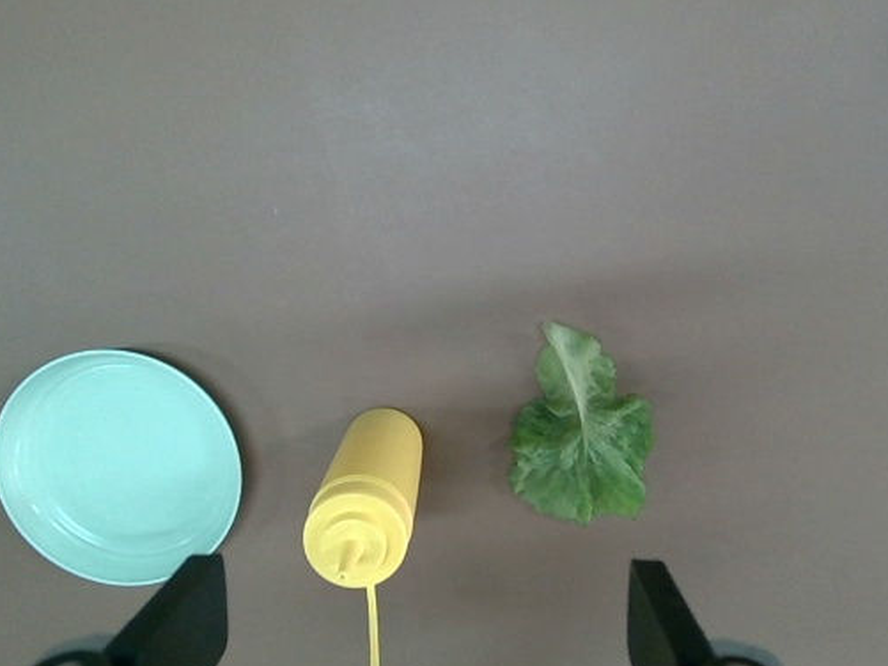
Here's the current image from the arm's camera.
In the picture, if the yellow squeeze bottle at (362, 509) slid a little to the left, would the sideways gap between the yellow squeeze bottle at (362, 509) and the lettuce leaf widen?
yes

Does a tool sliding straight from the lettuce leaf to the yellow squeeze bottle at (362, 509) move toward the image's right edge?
no

